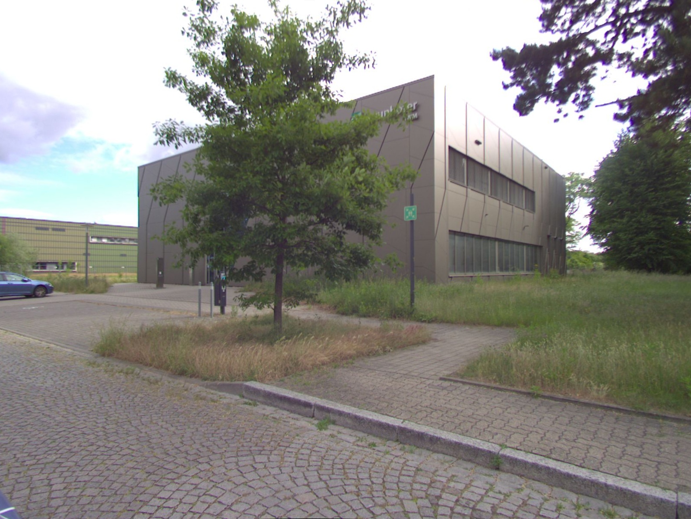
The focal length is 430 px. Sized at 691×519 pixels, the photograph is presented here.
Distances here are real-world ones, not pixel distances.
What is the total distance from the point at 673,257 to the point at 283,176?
4375 centimetres

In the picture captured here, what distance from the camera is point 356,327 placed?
32.2 feet

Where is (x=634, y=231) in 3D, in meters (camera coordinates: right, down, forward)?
(26.49, -2.55, 41.84)

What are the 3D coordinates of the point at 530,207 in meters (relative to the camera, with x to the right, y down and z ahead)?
(14.27, -3.91, 34.49)

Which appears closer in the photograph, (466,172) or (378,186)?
(378,186)

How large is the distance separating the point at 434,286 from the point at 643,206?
35.8m

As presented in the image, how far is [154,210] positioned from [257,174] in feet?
99.4

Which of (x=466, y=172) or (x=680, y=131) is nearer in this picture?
(x=680, y=131)

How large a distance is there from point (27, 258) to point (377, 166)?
7177 cm

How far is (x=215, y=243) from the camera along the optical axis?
7247 millimetres

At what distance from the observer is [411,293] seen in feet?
49.1

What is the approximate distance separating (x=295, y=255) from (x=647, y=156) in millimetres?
44452

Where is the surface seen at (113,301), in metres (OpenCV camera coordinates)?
(-11.26, 1.96, 20.15)

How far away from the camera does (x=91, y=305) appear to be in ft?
59.2

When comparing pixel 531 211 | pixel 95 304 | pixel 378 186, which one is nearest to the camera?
pixel 378 186

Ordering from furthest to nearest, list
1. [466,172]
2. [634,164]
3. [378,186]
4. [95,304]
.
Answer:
[634,164] > [466,172] > [95,304] > [378,186]

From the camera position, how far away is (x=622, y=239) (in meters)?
42.1

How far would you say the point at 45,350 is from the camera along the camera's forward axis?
8276 millimetres

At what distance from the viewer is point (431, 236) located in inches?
792

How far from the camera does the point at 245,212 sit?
29.5 feet

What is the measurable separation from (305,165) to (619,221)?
47.8 metres

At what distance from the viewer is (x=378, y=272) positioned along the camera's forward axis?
32.7 feet

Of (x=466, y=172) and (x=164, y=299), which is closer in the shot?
(x=164, y=299)
